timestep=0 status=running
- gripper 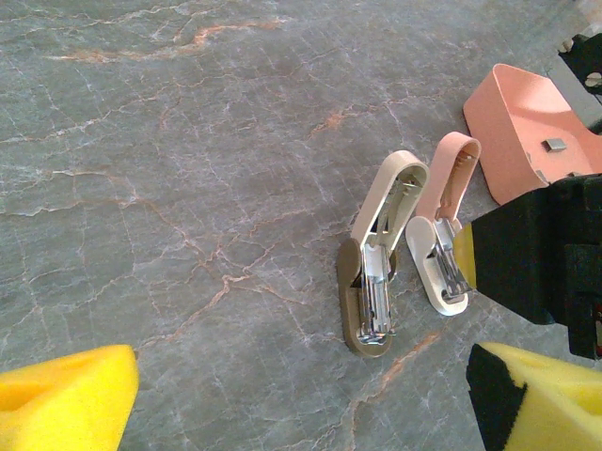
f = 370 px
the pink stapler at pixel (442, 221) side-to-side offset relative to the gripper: right: 4 in
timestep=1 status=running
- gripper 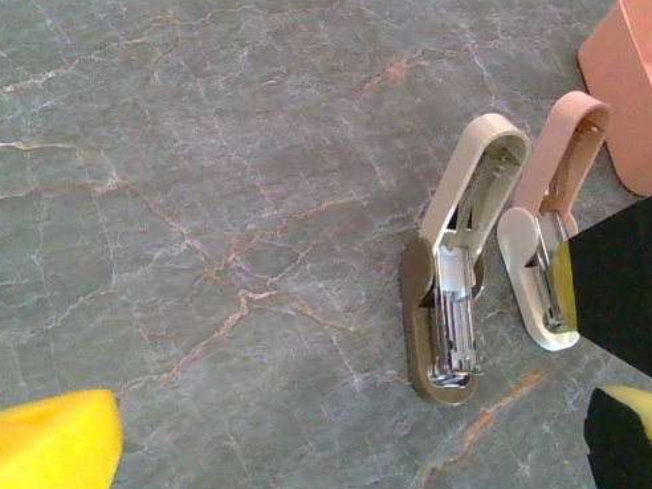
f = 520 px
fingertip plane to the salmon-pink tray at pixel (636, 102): 9 in
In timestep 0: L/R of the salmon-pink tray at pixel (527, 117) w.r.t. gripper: right
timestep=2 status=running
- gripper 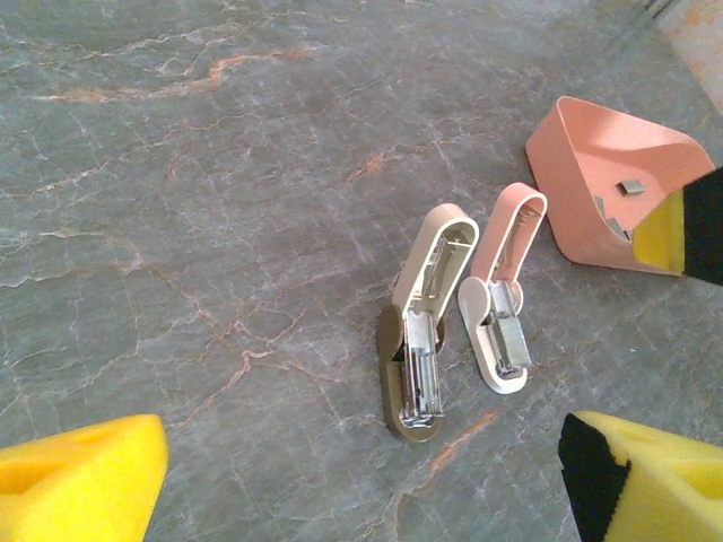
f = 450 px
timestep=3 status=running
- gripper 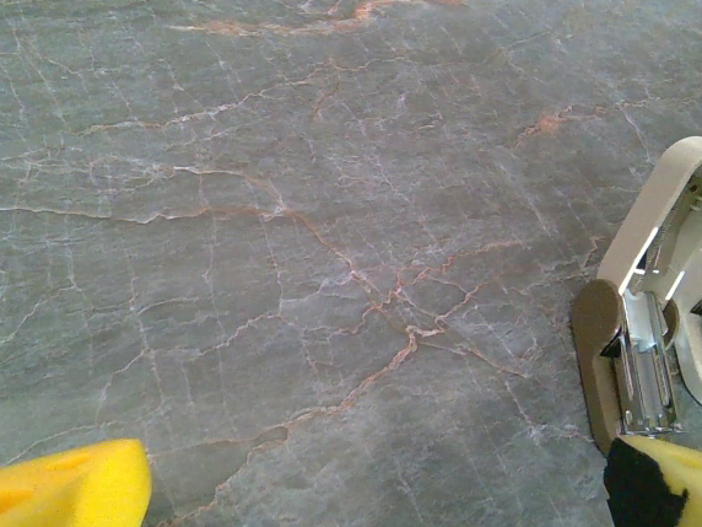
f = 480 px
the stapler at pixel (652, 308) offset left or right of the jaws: right: 4 in
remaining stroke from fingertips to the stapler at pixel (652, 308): 3 in
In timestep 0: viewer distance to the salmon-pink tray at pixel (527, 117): 15 in
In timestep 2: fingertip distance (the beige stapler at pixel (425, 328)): 5 in
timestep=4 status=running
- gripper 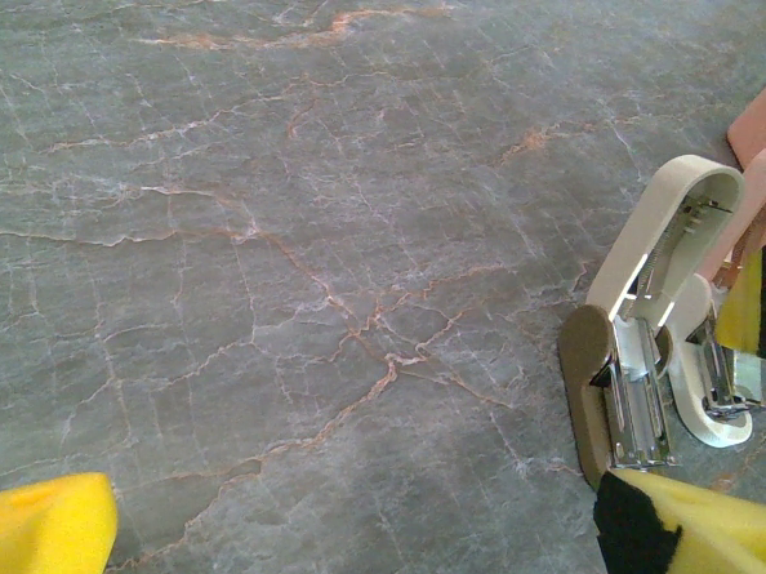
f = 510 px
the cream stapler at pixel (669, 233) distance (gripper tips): 5 in
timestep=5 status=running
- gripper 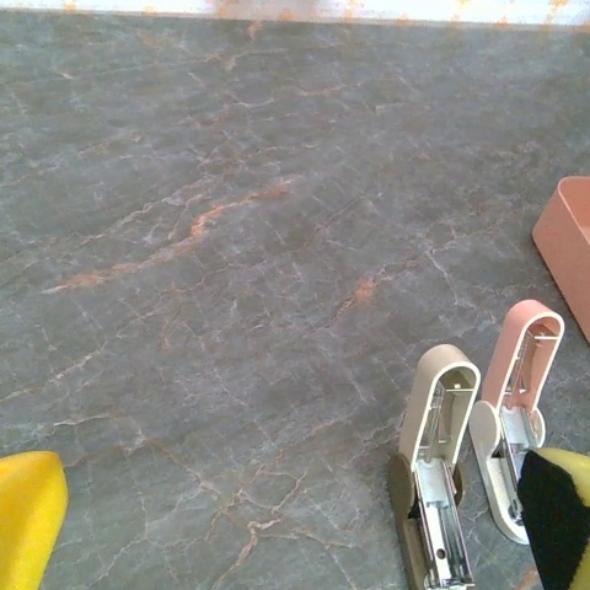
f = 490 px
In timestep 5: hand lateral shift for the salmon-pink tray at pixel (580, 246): right: 7 in
